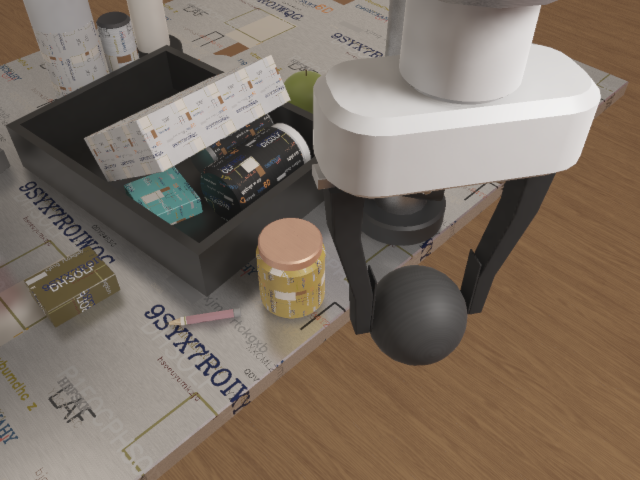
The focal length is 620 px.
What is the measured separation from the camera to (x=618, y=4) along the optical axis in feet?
9.433

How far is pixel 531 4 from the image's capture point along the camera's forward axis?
0.656ft

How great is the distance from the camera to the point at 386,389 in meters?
1.465

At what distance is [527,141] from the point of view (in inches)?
9.78

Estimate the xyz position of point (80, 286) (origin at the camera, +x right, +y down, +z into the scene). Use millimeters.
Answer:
(-283, 55, 738)

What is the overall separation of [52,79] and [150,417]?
0.598 meters

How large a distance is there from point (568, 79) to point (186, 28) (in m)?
1.120

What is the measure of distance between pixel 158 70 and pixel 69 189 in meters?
0.289

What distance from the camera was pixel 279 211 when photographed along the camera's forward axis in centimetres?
80.8

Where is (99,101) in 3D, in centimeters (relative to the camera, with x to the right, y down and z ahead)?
(-34.7, -21.8, 98.1)

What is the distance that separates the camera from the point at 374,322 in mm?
342

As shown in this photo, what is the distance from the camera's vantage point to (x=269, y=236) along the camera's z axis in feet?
2.296

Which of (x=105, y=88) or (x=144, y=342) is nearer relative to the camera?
(x=144, y=342)

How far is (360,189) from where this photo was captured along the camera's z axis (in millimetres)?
249

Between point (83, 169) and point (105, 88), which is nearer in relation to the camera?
point (83, 169)

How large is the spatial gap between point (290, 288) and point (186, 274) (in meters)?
0.149

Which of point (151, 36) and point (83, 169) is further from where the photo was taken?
point (151, 36)
